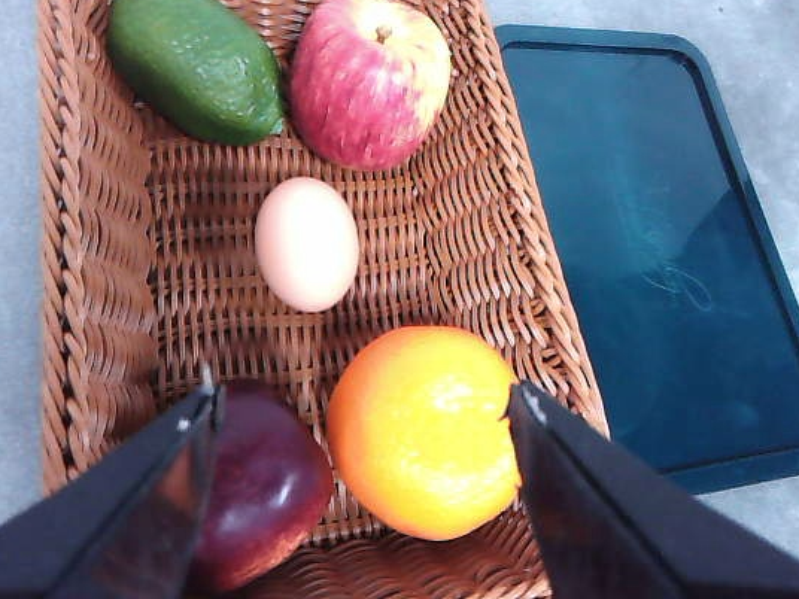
**As seen in the photo, which lies farther from the camera: the dark red fruit at 267,485 or the egg at 306,243? Tell me briefly.**
The egg is deeper.

**Depth estimate for the apple at 368,79, please. Report lengths in meters. Tell me briefly.**
0.276m.

**0.1m of clearance, enough for the apple at 368,79? Yes or no?**
yes

**For a two-finger grasp, how wide is the egg at 306,243 (meters)? Tell me briefly.**
Something like 0.043m.

